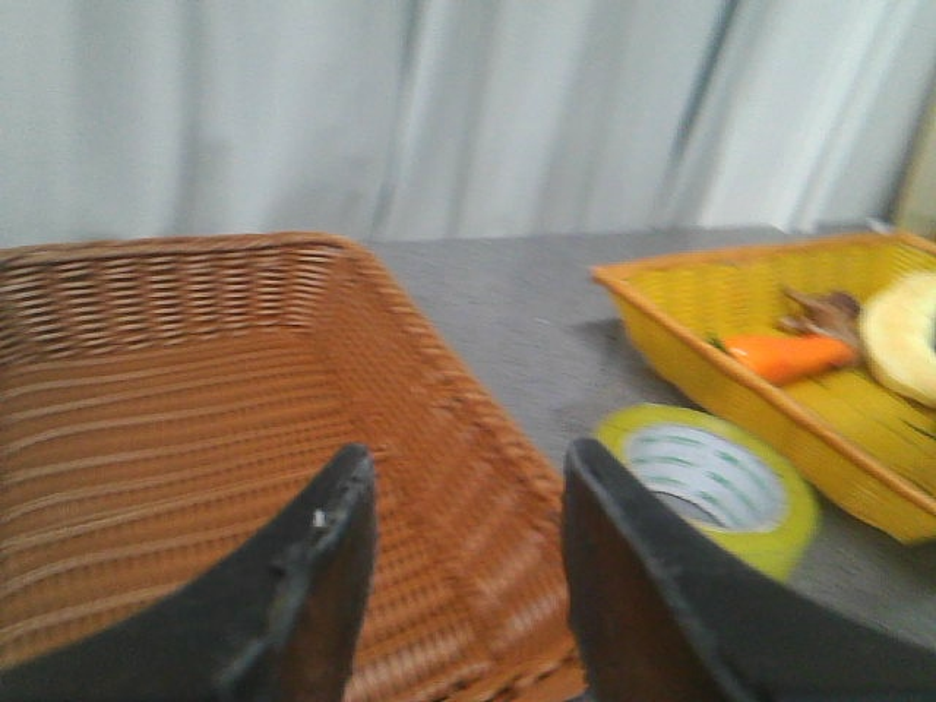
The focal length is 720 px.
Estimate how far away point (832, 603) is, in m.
0.365
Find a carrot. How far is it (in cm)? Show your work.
Position in the image: (781, 359)
Edges: (787, 337), (788, 382)
Apparent span = sqrt((788 - 787)**2 + (382 - 337)**2) = 45 px
Physical span ~ 3.3 cm
Distance from the camera = focal length * physical span / apparent span = 720 * 3.3 / 45 = 52.8 cm
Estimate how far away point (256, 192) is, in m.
0.573
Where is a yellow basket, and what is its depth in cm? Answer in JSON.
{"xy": [837, 405], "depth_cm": 52.3}
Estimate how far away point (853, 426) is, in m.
0.503
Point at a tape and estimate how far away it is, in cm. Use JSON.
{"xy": [717, 474], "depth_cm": 39.7}
